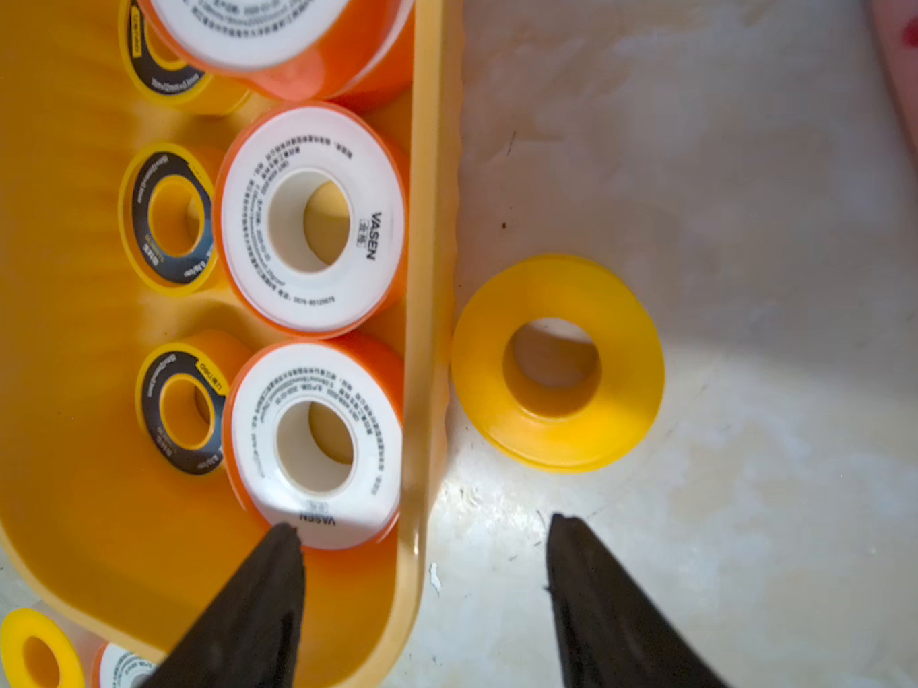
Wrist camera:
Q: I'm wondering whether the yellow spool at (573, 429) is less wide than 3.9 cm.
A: No.
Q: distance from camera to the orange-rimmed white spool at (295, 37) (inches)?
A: 4.6 in.
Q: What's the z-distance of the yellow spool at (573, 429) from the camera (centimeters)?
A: 12.9 cm.
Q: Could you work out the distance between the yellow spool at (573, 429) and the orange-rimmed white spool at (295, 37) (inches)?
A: 4.9 in.
